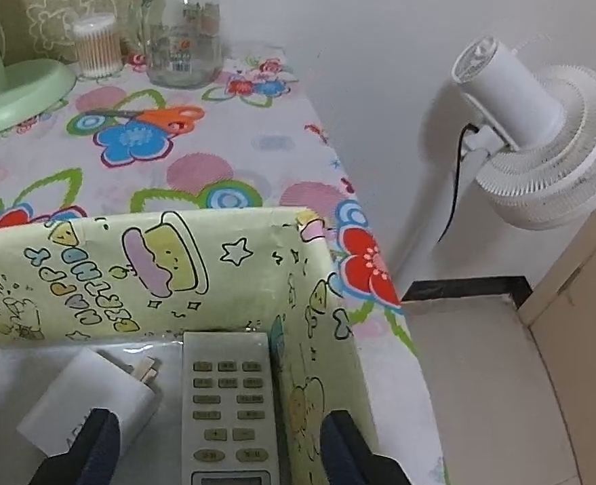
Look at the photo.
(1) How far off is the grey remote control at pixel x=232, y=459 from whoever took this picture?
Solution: 161 mm
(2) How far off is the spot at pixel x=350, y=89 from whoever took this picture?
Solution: 636 mm
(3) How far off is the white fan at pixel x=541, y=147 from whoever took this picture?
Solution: 510 mm
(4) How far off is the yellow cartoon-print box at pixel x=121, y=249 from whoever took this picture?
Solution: 161 mm
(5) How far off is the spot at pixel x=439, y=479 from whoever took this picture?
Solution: 193 mm
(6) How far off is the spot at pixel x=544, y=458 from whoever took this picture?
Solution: 911 mm
